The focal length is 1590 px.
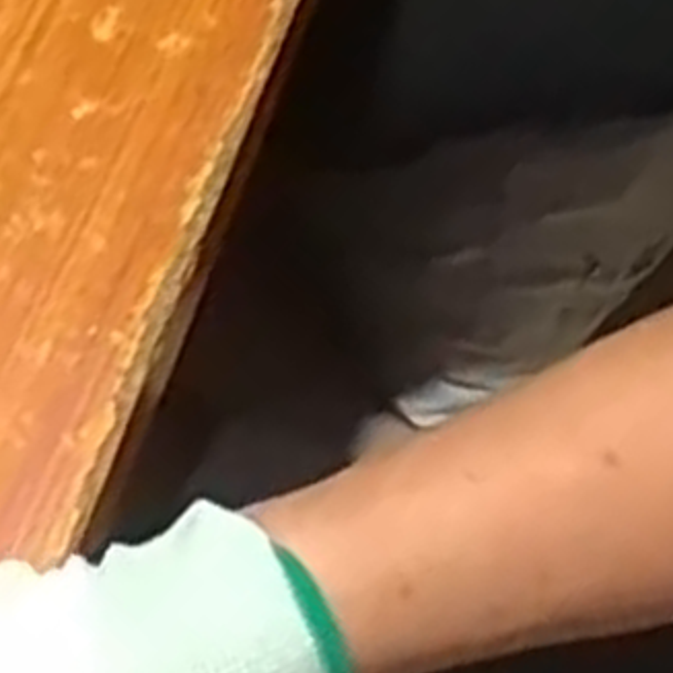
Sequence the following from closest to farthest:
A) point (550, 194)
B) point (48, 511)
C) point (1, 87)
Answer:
point (48, 511), point (1, 87), point (550, 194)

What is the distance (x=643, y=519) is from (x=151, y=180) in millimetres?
199

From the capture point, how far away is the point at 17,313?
0.454m

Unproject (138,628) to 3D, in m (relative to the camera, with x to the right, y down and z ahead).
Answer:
(-0.039, 0.058, 0.318)

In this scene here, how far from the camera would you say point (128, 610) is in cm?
32.0

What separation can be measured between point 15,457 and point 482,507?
0.157 metres

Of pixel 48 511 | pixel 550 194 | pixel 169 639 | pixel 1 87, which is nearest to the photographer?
pixel 169 639

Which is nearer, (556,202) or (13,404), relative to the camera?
(13,404)

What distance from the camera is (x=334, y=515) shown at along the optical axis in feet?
1.081

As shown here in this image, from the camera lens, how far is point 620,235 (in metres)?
0.990

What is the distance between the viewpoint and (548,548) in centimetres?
33.8

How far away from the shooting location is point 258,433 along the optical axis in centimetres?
111.4

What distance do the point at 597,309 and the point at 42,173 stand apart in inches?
22.62

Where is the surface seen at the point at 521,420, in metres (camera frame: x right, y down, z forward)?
(0.040, 0.018, 0.348)

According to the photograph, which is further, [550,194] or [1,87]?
[550,194]

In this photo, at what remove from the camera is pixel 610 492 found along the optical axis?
1.110ft

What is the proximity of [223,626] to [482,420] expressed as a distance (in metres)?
0.074

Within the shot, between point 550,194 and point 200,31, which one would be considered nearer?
point 200,31

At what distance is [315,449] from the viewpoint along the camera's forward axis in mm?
1116

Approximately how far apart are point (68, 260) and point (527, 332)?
595mm

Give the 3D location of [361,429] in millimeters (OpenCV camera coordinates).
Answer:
(17, 64, 1108)

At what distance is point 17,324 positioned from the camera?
0.452m

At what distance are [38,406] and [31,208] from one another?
63mm
